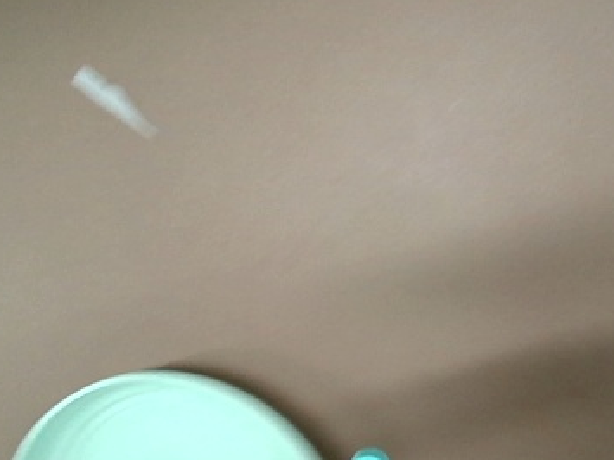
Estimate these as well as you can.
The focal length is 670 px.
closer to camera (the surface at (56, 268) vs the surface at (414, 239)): The surface at (414, 239).
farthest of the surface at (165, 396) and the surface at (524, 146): The surface at (165, 396).
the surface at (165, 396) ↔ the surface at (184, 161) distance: 126 mm.
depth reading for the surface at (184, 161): 367 mm.
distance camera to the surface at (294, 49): 346 mm.
